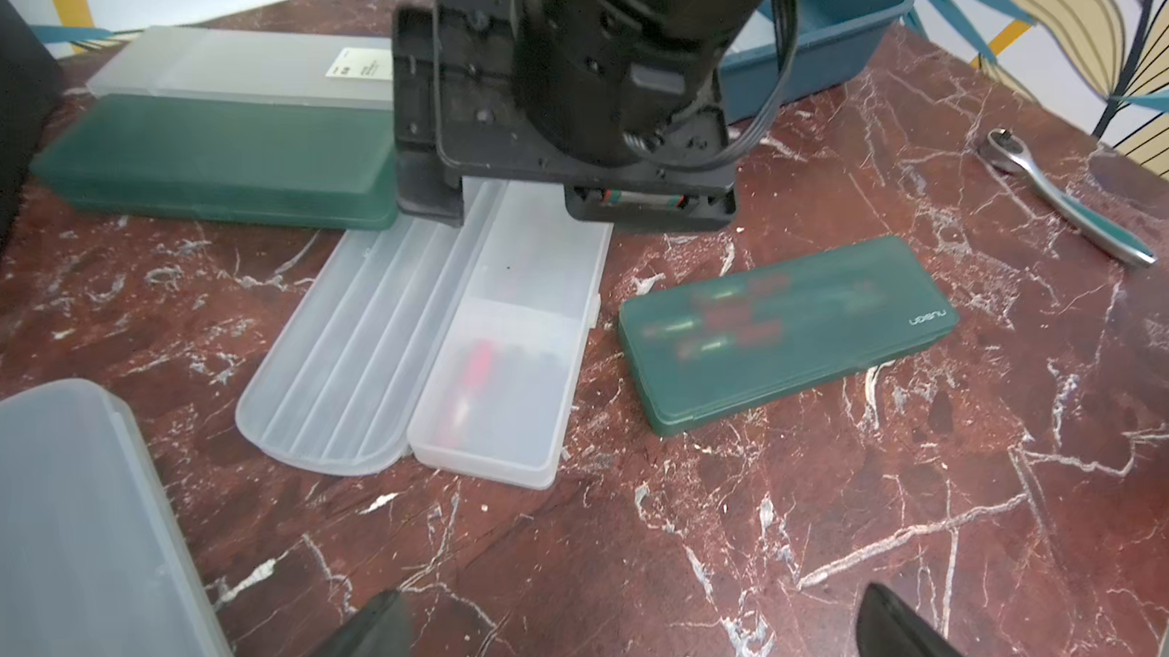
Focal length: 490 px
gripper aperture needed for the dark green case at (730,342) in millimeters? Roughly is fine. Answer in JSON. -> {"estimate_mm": 71}
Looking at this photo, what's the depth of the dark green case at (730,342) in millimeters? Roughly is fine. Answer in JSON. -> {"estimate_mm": 269}
